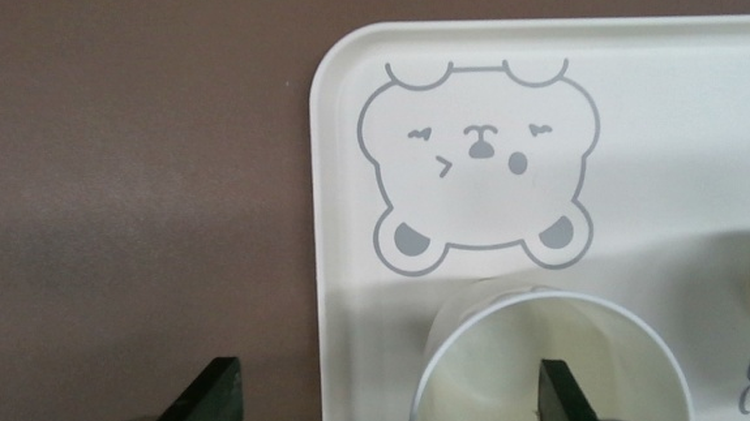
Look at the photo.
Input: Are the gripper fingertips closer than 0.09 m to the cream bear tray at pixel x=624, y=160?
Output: Nope
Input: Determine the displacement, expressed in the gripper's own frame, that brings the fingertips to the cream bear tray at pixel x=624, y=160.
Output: 0.098 m right, 0.072 m up and 0.062 m forward
